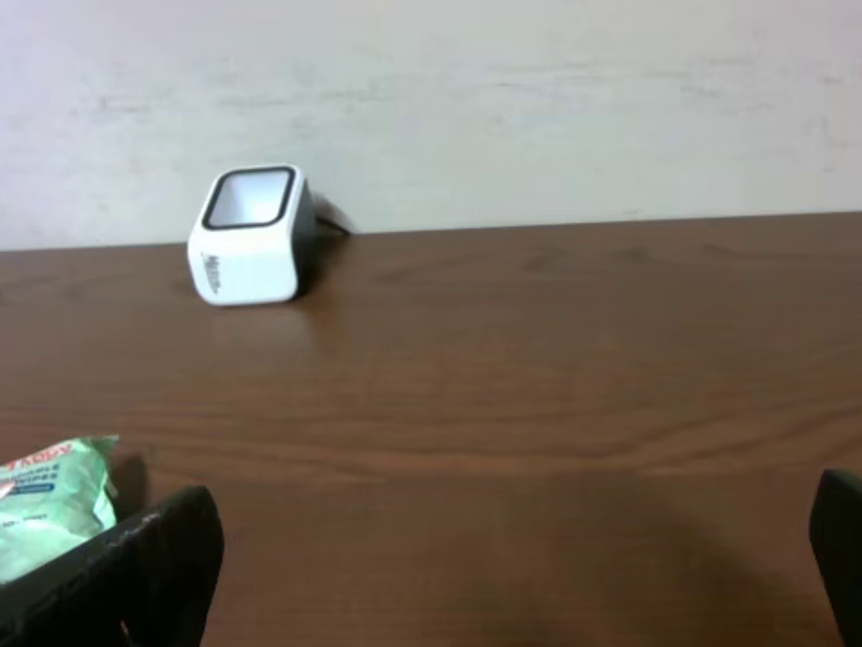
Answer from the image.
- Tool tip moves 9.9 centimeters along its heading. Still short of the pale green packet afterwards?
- yes
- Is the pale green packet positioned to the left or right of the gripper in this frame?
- left
